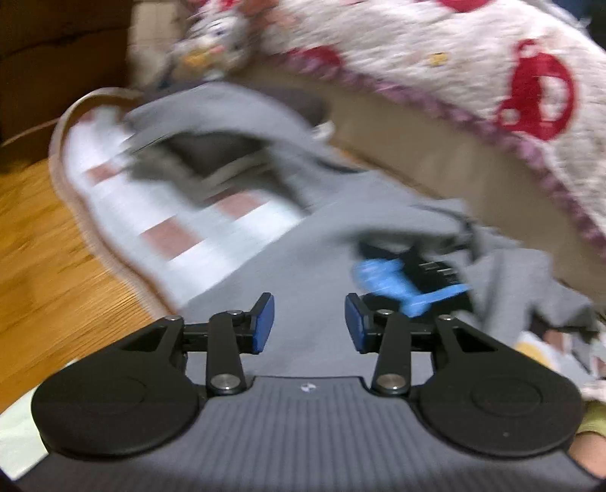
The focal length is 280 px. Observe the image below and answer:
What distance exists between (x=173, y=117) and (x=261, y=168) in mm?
200

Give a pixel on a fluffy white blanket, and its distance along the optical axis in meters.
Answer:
(436,68), 0.483 meters

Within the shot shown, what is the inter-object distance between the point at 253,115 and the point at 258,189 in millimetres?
128

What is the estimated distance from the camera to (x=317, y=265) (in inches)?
12.47

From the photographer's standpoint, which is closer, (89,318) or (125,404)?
(125,404)

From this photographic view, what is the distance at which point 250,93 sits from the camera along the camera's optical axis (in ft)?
1.442

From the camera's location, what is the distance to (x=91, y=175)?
404 mm

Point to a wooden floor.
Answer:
[42, 235]

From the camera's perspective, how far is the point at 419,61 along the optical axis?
1.626 feet

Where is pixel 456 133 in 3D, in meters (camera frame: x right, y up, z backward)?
(0.336, 0.231, -0.540)

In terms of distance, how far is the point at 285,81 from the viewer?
2.367 ft

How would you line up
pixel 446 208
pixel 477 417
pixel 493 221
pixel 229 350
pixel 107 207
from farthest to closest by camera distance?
pixel 493 221 → pixel 446 208 → pixel 107 207 → pixel 229 350 → pixel 477 417

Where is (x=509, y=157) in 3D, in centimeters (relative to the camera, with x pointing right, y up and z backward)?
(44.8, 17.2, -48.6)

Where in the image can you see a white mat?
[125,204]

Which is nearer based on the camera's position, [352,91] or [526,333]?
[526,333]

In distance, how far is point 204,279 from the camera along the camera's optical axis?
0.311 meters

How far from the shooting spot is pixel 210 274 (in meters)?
0.319

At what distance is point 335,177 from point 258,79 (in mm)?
510

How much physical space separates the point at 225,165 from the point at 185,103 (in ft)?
0.427

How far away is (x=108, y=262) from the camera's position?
0.290 m
